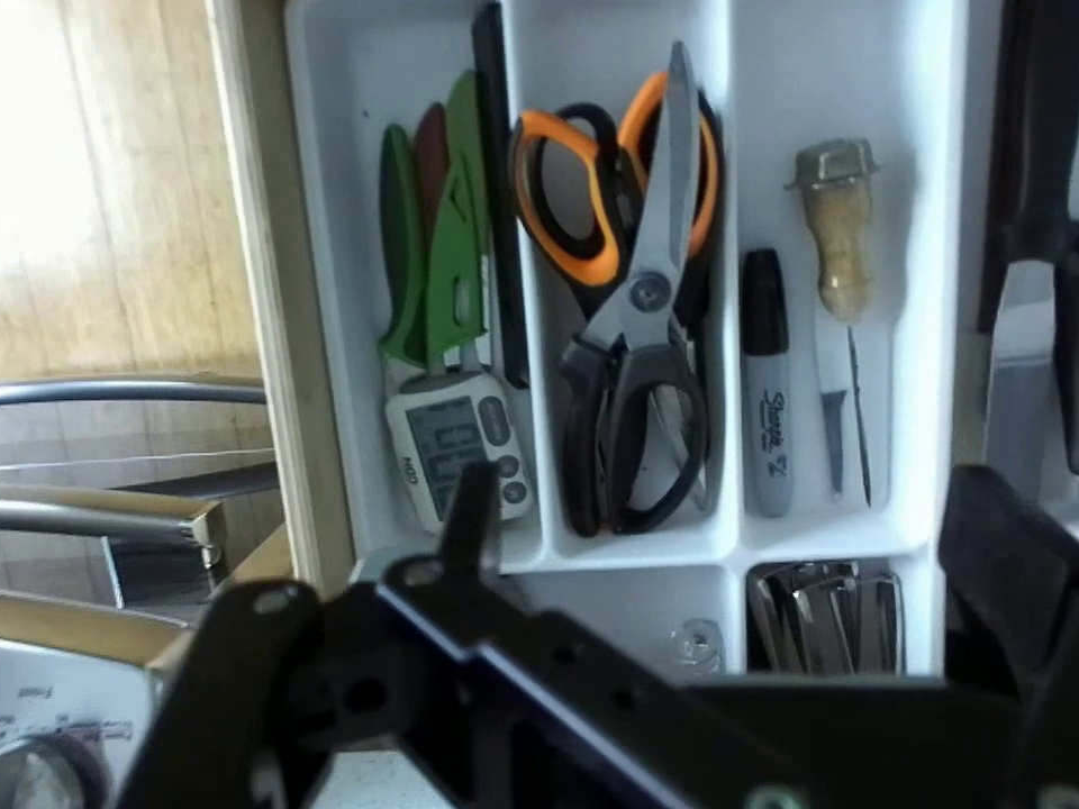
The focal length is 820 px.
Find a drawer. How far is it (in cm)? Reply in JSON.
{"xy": [870, 69], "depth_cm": 37.9}
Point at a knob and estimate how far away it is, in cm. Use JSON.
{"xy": [21, 776], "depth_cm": 29.4}
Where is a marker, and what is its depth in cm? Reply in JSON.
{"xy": [761, 293], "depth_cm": 40.1}
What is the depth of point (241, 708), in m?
0.088
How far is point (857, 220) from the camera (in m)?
0.373
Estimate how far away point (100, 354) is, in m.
1.252
